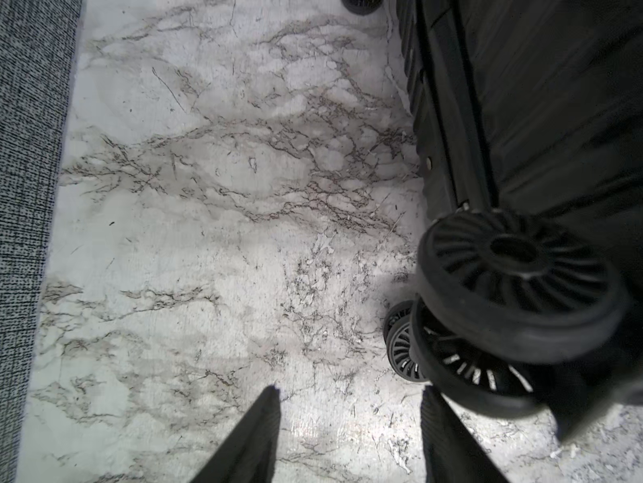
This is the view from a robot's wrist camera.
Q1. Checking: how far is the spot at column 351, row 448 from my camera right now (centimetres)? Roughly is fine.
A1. 24 centimetres

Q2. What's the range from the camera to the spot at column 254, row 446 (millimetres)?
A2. 71 millimetres

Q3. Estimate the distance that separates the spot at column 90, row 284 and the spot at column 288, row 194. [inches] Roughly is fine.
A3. 9 inches

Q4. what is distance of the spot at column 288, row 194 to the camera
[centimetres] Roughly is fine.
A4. 28 centimetres

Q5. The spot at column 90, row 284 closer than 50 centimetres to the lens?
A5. yes

